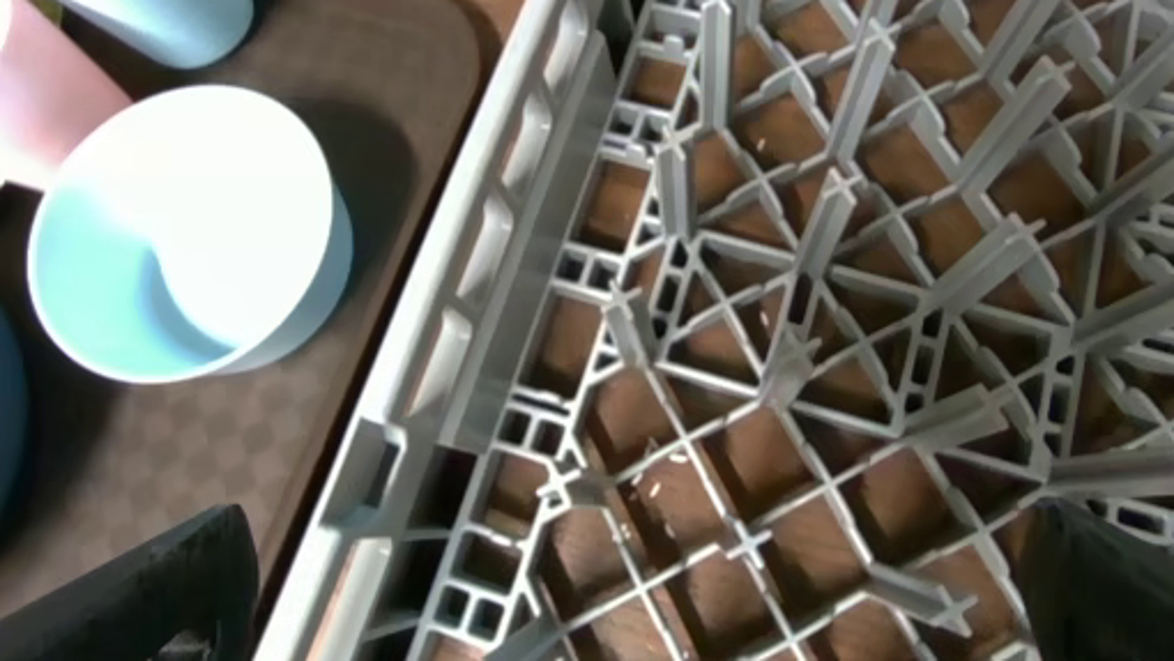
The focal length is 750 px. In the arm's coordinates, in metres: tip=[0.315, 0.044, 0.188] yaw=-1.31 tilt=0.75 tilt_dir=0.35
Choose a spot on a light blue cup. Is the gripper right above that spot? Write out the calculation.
Light blue cup: pixel (192, 231)
Spot straight below the gripper: (684, 551)
Offset right in the image ≈ -0.216 m
Offset up in the image ≈ 0.131 m
Image right, in the arm's axes = (cos(yaw), sin(yaw)) = (cos(-1.31), sin(-1.31)) = (0.258, -0.966)
Image up, in the arm's axes = (-sin(yaw), cos(yaw)) = (0.966, 0.258)
Move = offset right × image right + offset up × image up = -0.216 × (0.258, -0.966) + 0.131 × (0.966, 0.258) = (0.071, 0.242) m
New position = tip + move = (0.315, 0.044) + (0.071, 0.242) = (0.386, 0.286) m
Distance to move = √(0.071² + 0.242²) = 0.252 m
Lined up (within 0.02 m)? 0.252 ≥ 0.02, so no
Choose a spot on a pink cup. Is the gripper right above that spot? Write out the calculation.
Pink cup: pixel (17, 97)
Spot straight below the gripper: (684, 551)
Offset right in the image ≈ -0.246 m
Offset up in the image ≈ 0.158 m
Image right, in the arm's axes = (cos(yaw), sin(yaw)) = (cos(-1.31), sin(-1.31)) = (0.258, -0.966)
Image up, in the arm's axes = (-sin(yaw), cos(yaw)) = (0.966, 0.258)
Move = offset right × image right + offset up × image up = -0.246 × (0.258, -0.966) + 0.158 × (0.966, 0.258) = (0.089, 0.278) m
New position = tip + move = (0.315, 0.044) + (0.089, 0.278) = (0.404, 0.322) m
Distance to move = √(0.089² + 0.278²) = 0.292 m
Lined up (within 0.02 m)? 0.292 ≥ 0.02, so no
